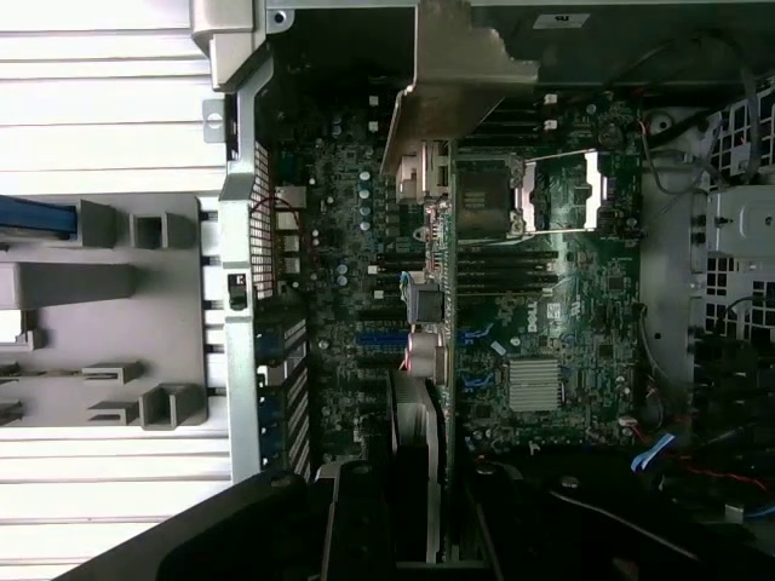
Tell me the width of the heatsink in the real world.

4.4 cm

